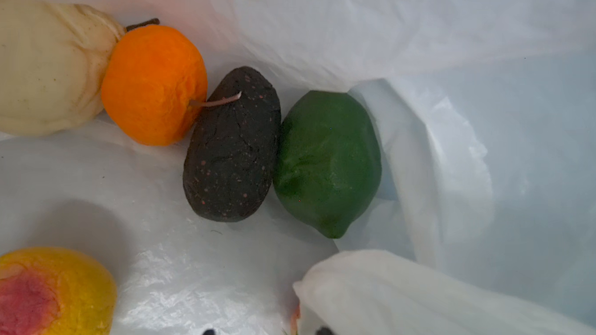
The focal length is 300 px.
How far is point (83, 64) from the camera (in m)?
0.151
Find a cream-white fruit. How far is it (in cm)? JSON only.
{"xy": [26, 62], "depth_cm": 13.6}
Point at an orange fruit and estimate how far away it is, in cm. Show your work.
Pixel: (153, 84)
Edge pixels: (113, 120), (198, 50)
Size in the image = √((198 - 113)² + (120 - 50)²) = 110 px
Real size ≈ 5.8 cm
Distance = focal length · real size / size in the image = 300 · 5.8 / 110 = 15.8 cm
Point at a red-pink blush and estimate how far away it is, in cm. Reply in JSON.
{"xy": [28, 324], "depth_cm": 12.8}
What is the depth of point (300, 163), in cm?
16.8
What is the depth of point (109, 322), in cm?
15.8
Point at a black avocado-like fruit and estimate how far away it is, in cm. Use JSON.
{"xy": [232, 146], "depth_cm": 15.8}
